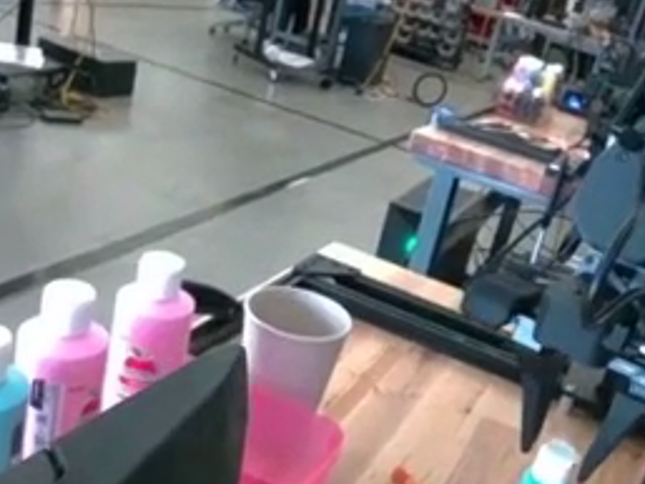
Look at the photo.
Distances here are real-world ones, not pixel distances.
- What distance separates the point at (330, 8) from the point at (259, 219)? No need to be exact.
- About 2.4 m
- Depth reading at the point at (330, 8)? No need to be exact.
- About 5.4 m
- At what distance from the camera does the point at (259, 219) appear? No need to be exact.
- About 3.5 m
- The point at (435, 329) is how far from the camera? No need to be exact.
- About 0.9 m
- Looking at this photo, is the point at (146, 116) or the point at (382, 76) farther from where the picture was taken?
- The point at (382, 76)
